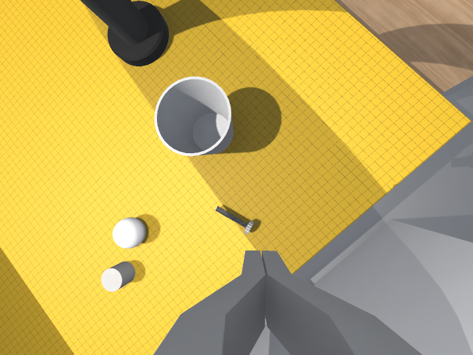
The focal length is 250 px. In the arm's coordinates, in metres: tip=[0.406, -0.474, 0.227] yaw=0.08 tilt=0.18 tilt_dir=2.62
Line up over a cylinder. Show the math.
Cylinder: pixel (117, 276)
Where the gripper would land: (271, 216)
Offset right in the picture ≈ -0.207 m
Offset up in the picture ≈ -0.082 m
Picture right, in the arm's axes = (cos(yaw), sin(yaw)) = (cos(0.08), sin(0.08)) = (0.997, 0.080)
Picture up, in the arm's axes = (-sin(yaw), cos(yaw)) = (-0.080, 0.997)
Move = offset right × picture right + offset up × picture up = -0.207 × (0.997, 0.080) + (-0.082) × (-0.080, 0.997) = (-0.200, -0.098) m
Goal = tip + move = (0.406, -0.474) + (-0.200, -0.098) = (0.206, -0.572) m
Length of the move = √((-0.200)² + (-0.098)²) = 0.223 m
Lined up to begin with (within 0.02 m)? 0.223 ≥ 0.02, so no
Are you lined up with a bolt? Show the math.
Bolt: pixel (235, 219)
Where the gripper would land: (271, 216)
Offset right in the picture ≈ -0.047 m
Offset up in the picture ≈ -0.004 m
Picture right, in the arm's axes = (cos(yaw), sin(yaw)) = (cos(0.08), sin(0.08)) = (0.997, 0.080)
Picture up, in the arm's axes = (-sin(yaw), cos(yaw)) = (-0.080, 0.997)
Move = offset right × picture right + offset up × picture up = -0.047 × (0.997, 0.080) + (-0.004) × (-0.080, 0.997) = (-0.047, -0.008) m
Goal = tip + move = (0.406, -0.474) + (-0.047, -0.008) = (0.359, -0.482) m
Length of the move = √((-0.047)² + (-0.008)²) = 0.048 m
Lined up (within 0.02 m)? 0.048 ≥ 0.02, so no
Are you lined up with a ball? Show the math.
Ball: pixel (129, 233)
Where the gripper would land: (271, 216)
Offset right in the picture ≈ -0.186 m
Offset up in the picture ≈ -0.021 m
Picture right, in the arm's axes = (cos(yaw), sin(yaw)) = (cos(0.08), sin(0.08)) = (0.997, 0.080)
Picture up, in the arm's axes = (-sin(yaw), cos(yaw)) = (-0.080, 0.997)
Move = offset right × picture right + offset up × picture up = -0.186 × (0.997, 0.080) + (-0.021) × (-0.080, 0.997) = (-0.184, -0.036) m
Goal = tip + move = (0.406, -0.474) + (-0.184, -0.036) = (0.222, -0.510) m
Length of the move = √((-0.184)² + (-0.036)²) = 0.187 m
Lined up (within 0.02 m)? 0.187 ≥ 0.02, so no
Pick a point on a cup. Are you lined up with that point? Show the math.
Cup: pixel (194, 117)
Where the gripper would land: (271, 216)
Offset right in the picture ≈ -0.105 m
Offset up in the picture ≈ 0.137 m
Picture right, in the arm's axes = (cos(yaw), sin(yaw)) = (cos(0.08), sin(0.08)) = (0.997, 0.080)
Picture up, in the arm's axes = (-sin(yaw), cos(yaw)) = (-0.080, 0.997)
Move = offset right × picture right + offset up × picture up = -0.105 × (0.997, 0.080) + 0.137 × (-0.080, 0.997) = (-0.116, 0.128) m
Goal = tip + move = (0.406, -0.474) + (-0.116, 0.128) = (0.290, -0.346) m
Length of the move = √((-0.116)² + 0.128²) = 0.173 m
Lined up (within 0.02 m)? 0.173 ≥ 0.02, so no
